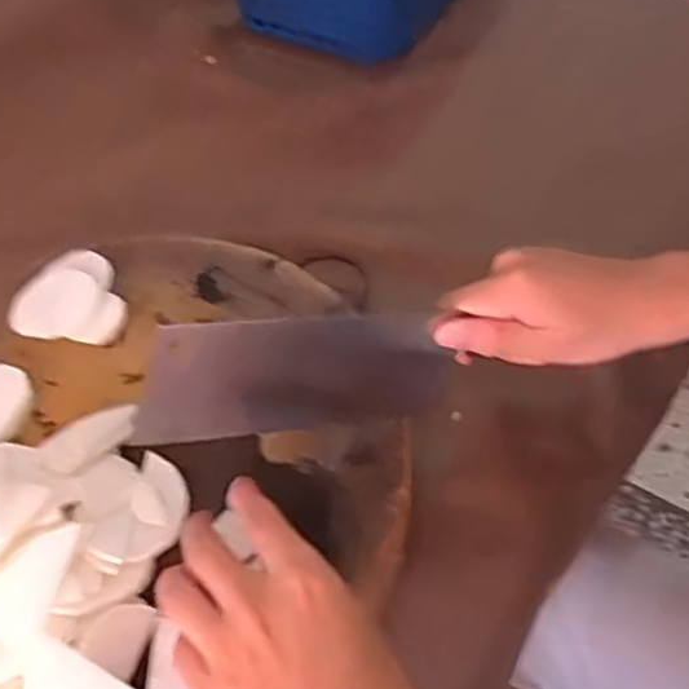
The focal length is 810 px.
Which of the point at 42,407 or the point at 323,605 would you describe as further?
the point at 42,407

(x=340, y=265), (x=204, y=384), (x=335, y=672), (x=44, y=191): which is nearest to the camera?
(x=335, y=672)

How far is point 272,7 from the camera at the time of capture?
2.451ft

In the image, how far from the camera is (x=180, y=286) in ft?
1.885

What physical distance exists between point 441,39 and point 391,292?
14.55 inches

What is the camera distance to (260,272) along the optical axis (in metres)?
0.575

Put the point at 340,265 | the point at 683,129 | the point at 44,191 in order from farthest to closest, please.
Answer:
the point at 683,129, the point at 44,191, the point at 340,265

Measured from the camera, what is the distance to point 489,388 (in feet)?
1.782

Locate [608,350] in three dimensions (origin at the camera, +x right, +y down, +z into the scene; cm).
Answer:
(15.2, 0.4, 45.9)

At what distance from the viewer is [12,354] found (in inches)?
21.40

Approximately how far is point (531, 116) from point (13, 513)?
2.169ft

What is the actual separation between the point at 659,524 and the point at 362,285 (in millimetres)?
827

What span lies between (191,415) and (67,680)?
132 mm

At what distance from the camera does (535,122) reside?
33.96 inches

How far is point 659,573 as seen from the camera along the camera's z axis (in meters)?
0.548

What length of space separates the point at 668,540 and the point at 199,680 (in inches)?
39.18

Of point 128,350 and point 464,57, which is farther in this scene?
point 464,57

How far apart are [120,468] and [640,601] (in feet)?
1.086

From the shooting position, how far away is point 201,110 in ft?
2.354

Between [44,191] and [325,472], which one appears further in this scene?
[44,191]

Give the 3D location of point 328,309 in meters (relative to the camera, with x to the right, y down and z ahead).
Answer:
(-0.010, -0.024, 0.552)

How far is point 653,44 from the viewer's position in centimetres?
78.4

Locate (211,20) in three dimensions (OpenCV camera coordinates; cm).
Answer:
(-14.7, -35.8, 88.6)
